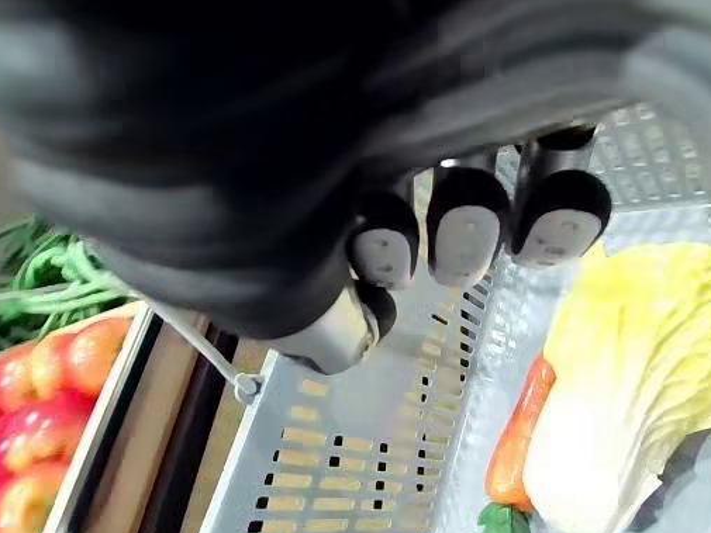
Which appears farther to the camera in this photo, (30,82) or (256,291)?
(256,291)

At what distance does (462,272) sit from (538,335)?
0.771 ft

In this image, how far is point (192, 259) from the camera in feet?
0.214

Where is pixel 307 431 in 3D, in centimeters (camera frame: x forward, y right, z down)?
(24.5, -2.8, 9.7)

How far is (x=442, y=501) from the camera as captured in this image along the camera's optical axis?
29.8 cm

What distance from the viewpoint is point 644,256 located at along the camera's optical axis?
0.734ft

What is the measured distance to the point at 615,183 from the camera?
29.1 cm

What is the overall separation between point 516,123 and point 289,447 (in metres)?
0.222

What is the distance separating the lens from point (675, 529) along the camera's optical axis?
0.674 feet

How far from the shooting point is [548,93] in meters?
0.059

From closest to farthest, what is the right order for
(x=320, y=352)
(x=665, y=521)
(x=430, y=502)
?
1. (x=320, y=352)
2. (x=665, y=521)
3. (x=430, y=502)

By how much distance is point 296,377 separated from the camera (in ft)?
0.797

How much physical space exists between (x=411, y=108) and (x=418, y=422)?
0.273 m

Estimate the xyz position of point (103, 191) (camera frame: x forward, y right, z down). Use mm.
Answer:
(57, -32, -9)

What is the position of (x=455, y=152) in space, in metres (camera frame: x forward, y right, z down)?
(0.072, 0.017, -0.019)

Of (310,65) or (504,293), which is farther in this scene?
(504,293)

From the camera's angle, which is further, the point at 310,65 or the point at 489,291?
the point at 489,291

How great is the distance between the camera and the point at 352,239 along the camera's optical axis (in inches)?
3.65

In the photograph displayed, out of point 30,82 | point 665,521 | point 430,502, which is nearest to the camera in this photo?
point 30,82

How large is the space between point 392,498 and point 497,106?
0.923ft

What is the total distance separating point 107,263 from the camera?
71mm

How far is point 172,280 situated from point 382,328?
0.199 ft

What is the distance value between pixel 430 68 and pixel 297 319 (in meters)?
0.049
